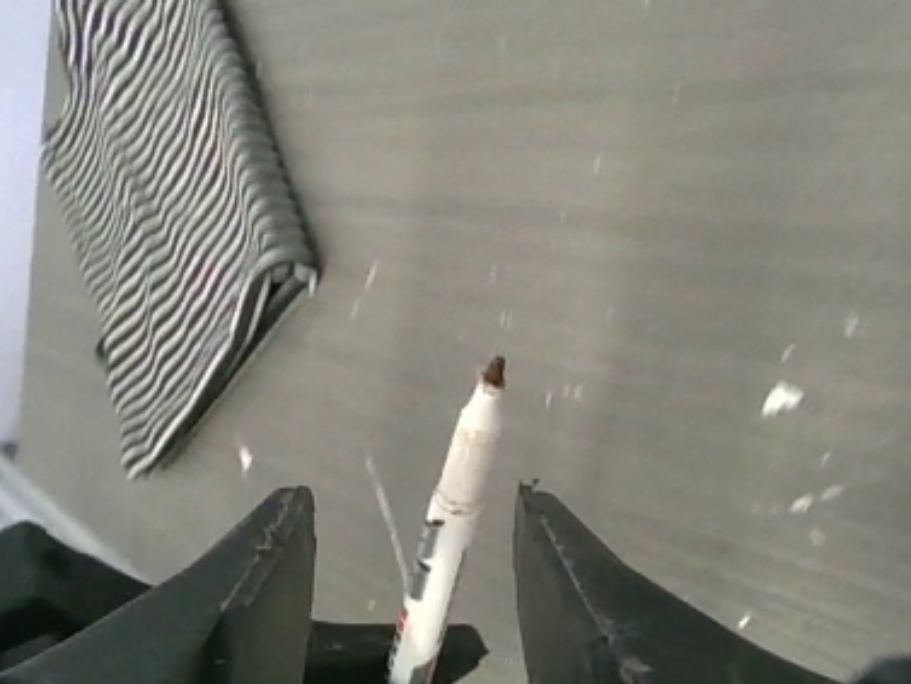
Sideways move to line up with the short white pen, please. Answer: Right 1.0 cm.
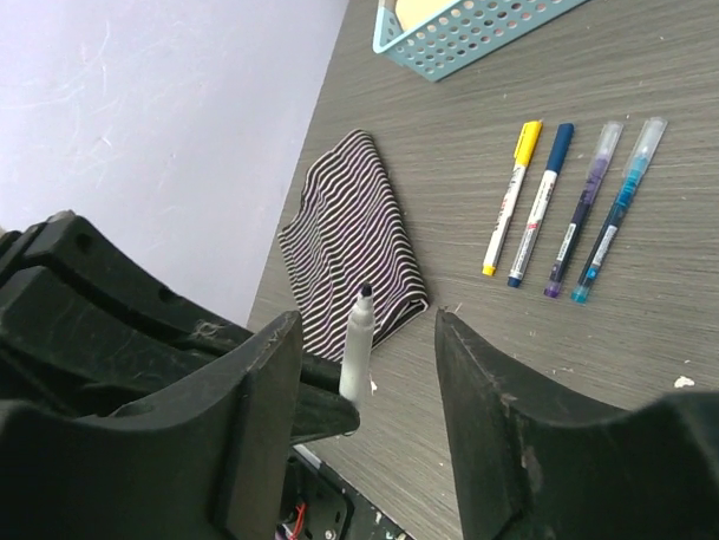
Sideways move to line up with the yellow-capped pen at (531, 129), please. Answer: Right 14.1 cm.
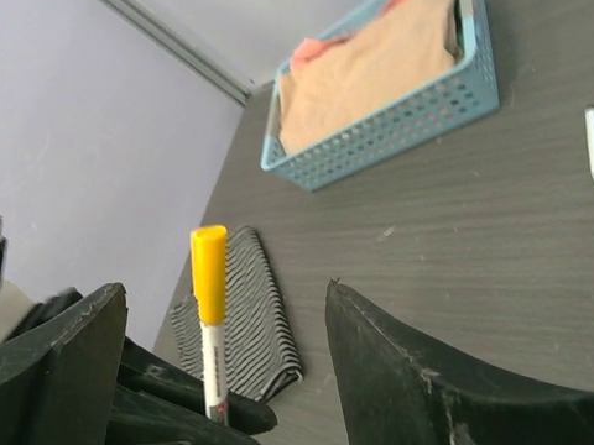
Sideways move to line up with the yellow cap, please. Answer: Left 0.5 cm.
